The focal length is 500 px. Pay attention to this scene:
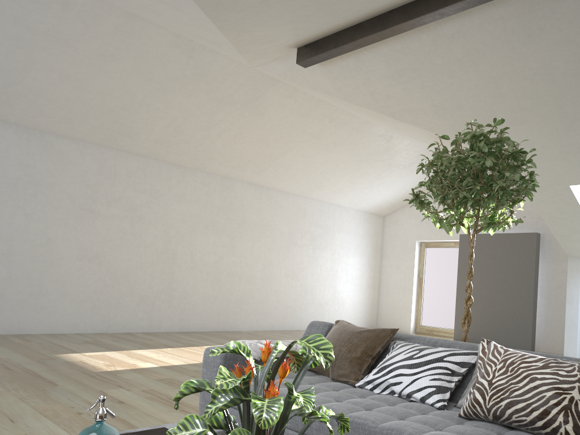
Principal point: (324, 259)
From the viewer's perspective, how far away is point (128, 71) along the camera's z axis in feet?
20.2

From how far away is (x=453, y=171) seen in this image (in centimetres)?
304

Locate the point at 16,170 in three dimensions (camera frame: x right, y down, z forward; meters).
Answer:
(-4.08, -1.18, 6.66)

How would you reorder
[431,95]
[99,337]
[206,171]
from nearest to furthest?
[431,95], [99,337], [206,171]

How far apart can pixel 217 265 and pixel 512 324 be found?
18.6ft

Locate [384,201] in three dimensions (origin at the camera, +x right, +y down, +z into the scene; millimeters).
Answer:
(1365, -1327, 11532)

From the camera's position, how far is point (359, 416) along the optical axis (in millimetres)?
2054

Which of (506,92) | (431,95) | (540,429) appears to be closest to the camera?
(540,429)

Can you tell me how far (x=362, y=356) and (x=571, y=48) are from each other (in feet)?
12.4

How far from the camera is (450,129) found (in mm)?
6366

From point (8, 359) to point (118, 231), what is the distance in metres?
3.12

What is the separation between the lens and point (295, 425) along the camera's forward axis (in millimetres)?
2271

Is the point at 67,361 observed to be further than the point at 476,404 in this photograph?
Yes

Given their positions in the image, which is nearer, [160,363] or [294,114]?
[160,363]

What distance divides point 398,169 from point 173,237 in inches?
182

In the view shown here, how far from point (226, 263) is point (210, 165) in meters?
1.76

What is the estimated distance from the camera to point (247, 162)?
344 inches

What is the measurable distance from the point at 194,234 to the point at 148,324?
168cm

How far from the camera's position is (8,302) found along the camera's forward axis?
21.7ft

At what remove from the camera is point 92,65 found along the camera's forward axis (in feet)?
19.5

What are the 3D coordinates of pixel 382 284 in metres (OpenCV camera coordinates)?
(1.40, 0.62, 12.29)

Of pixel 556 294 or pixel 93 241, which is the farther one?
pixel 556 294

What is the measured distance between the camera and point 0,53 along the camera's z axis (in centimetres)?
552
